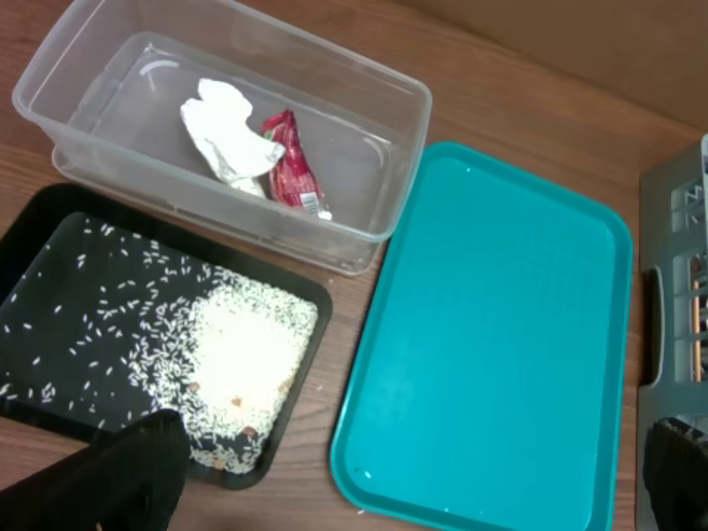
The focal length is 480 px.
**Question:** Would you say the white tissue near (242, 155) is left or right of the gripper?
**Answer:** left

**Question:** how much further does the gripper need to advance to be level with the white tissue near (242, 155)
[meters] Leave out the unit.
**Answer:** 0.392

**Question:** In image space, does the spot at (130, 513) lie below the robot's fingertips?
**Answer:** yes

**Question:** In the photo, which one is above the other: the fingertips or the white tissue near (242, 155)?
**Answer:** the white tissue near (242, 155)

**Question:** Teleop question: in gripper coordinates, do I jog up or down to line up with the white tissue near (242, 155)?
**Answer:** down

